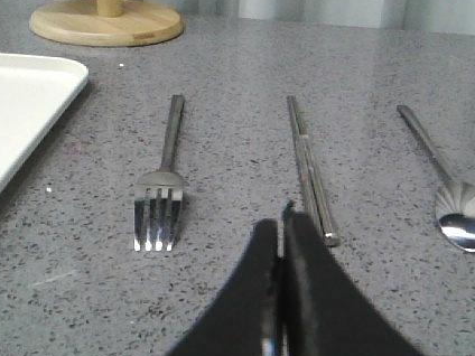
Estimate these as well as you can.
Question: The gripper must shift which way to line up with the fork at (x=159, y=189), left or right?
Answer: left

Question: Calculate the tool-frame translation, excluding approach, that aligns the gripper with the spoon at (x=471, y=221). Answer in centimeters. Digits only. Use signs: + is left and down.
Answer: [-10.0, 8.9]

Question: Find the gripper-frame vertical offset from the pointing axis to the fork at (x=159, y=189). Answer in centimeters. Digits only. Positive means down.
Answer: 6.9

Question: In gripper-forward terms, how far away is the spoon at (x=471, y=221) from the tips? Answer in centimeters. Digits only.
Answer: 15.7

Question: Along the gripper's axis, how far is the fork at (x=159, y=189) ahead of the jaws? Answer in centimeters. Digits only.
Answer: 15.3

